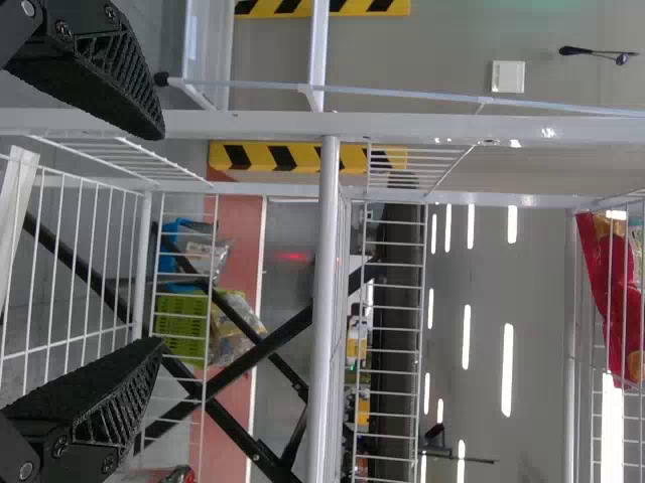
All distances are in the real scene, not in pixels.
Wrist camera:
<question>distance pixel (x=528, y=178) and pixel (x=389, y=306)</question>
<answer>1.317 m.</answer>
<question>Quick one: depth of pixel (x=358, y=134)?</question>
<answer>0.248 m.</answer>
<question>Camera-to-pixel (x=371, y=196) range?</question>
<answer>0.492 m.</answer>
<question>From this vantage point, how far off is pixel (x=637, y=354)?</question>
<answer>0.357 m.</answer>
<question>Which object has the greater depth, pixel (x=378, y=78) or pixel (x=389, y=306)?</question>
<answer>Pixel (x=378, y=78).</answer>
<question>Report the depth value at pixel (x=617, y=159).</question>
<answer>1.385 m.</answer>
